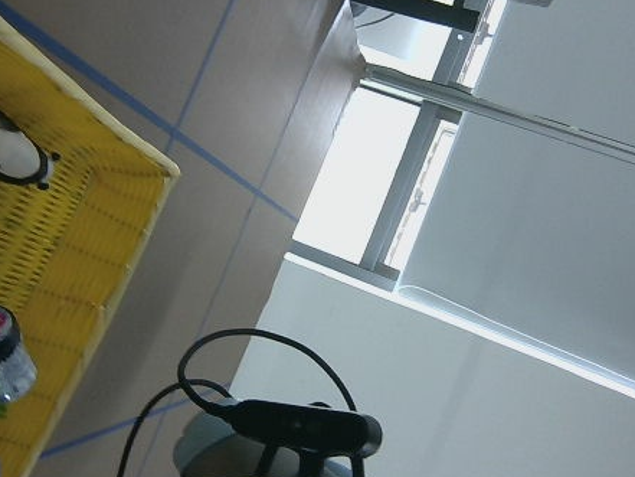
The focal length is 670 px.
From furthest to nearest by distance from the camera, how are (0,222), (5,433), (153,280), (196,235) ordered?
(196,235) → (153,280) → (5,433) → (0,222)

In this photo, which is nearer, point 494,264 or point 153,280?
point 153,280

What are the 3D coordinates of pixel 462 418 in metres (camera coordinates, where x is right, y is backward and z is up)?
(0.363, -1.697, -0.450)

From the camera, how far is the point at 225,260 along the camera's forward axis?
1.099 m

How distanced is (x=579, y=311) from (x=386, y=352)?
19.83 inches

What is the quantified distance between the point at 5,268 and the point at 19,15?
8.52 inches

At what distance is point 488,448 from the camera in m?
1.674

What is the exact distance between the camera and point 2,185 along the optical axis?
54.1cm

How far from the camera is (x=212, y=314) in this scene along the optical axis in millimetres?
1131

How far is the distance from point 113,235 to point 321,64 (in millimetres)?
801

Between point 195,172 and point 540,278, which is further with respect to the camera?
point 540,278

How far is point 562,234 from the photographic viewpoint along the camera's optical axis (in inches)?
69.57

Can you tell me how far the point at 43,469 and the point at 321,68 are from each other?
0.889 metres

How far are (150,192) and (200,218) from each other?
29.9 cm

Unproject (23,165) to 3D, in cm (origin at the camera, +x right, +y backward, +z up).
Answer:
(-21.6, -48.3, 5.4)

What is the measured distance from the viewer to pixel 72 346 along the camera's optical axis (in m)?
0.612

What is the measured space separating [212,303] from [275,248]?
297 mm

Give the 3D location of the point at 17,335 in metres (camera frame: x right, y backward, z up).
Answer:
(-0.251, -0.555, -0.081)

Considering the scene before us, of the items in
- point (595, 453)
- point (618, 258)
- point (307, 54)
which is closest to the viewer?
point (307, 54)

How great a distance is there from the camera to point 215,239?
1.024 meters

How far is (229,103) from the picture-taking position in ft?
3.120

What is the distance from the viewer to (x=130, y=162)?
0.609 m

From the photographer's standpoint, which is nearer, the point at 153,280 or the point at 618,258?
the point at 153,280
